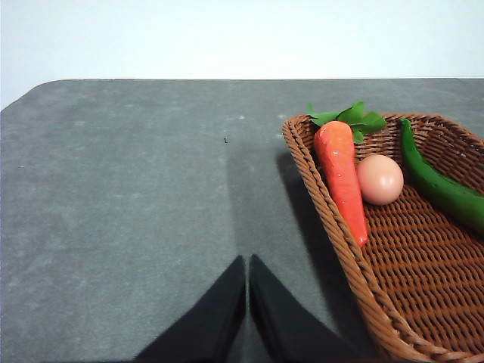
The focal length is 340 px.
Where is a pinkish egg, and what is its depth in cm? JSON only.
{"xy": [380, 177], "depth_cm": 31.6}
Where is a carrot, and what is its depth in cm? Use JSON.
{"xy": [333, 139], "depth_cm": 33.6}
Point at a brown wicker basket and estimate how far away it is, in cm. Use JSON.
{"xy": [416, 277], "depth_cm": 26.0}
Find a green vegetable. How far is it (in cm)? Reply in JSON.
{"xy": [463, 203], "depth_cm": 29.9}
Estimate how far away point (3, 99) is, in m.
0.681
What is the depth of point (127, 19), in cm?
63.1
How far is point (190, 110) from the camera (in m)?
0.567
